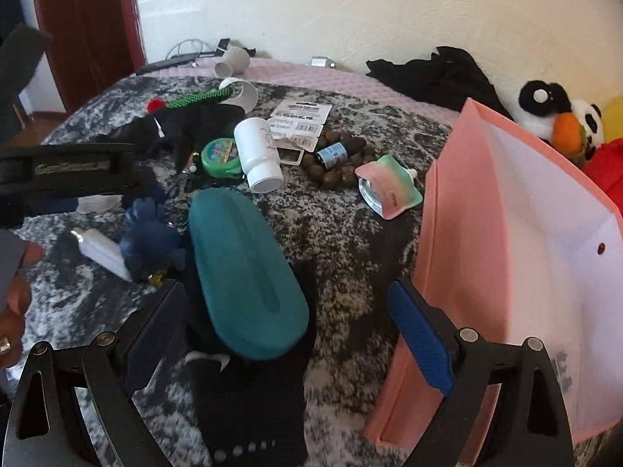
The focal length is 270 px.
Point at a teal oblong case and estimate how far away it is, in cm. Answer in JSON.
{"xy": [246, 274], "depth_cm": 17.0}
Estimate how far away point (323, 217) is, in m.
0.26
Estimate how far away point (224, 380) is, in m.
0.14
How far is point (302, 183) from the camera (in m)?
0.29
